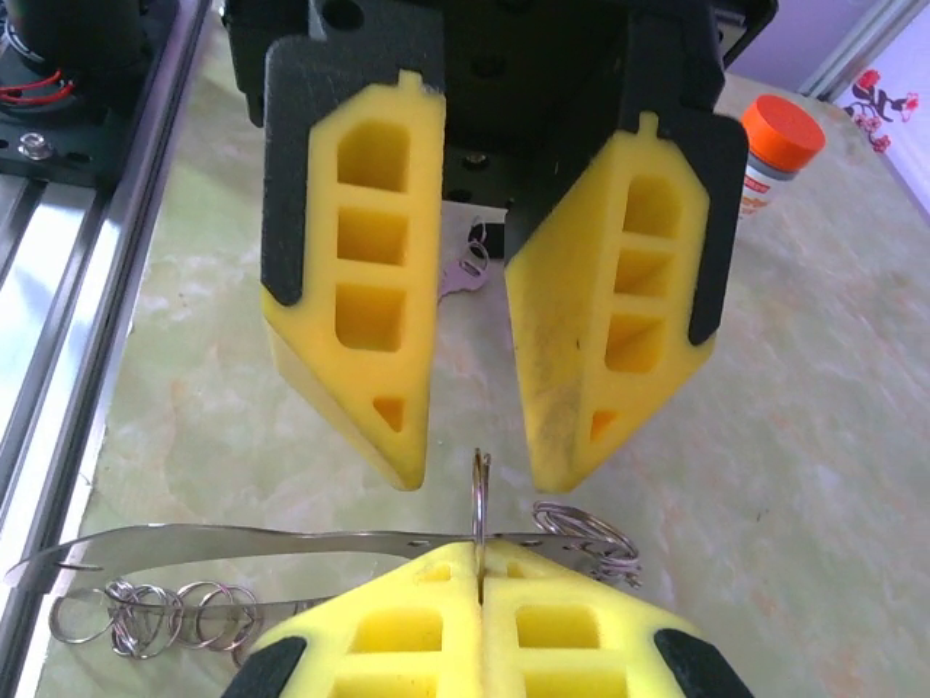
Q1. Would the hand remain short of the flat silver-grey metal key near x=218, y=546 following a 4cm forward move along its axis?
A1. Yes.

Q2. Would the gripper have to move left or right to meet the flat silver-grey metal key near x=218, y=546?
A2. Left.

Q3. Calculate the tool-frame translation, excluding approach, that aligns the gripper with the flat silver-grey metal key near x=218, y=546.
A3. Left: 10.1cm, then down: 9.2cm.

